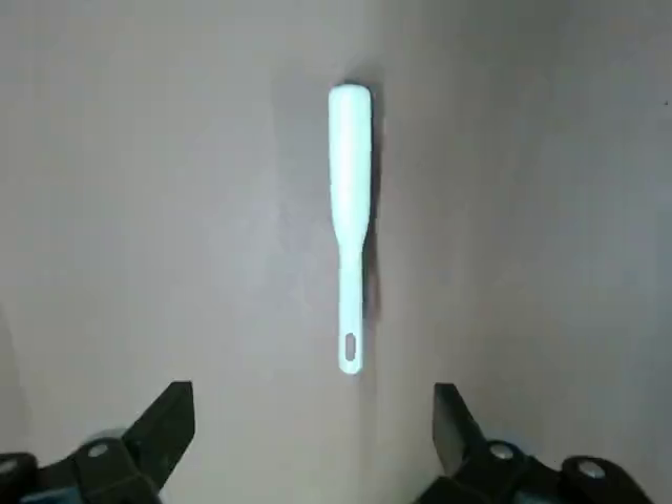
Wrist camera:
Ignoring sideways offset, the brush near 349,226 is ahead of the fingertips along the gripper's pointing direction by 25.7 centimeters.
Taken left-right from the claw, the brush near 349,226 is located 1.5 centimeters right.
To point straight at the brush near 349,226, the robot's hand shifts in its camera picture up.
